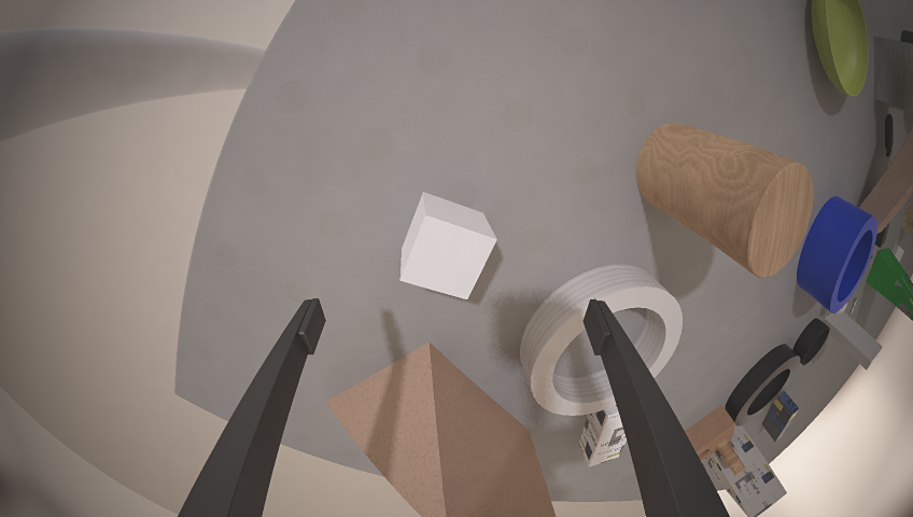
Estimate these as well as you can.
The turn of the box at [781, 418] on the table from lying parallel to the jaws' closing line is 65 degrees.
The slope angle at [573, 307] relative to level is 89 degrees.
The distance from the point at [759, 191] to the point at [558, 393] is 154 millimetres.
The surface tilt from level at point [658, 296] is 0 degrees.
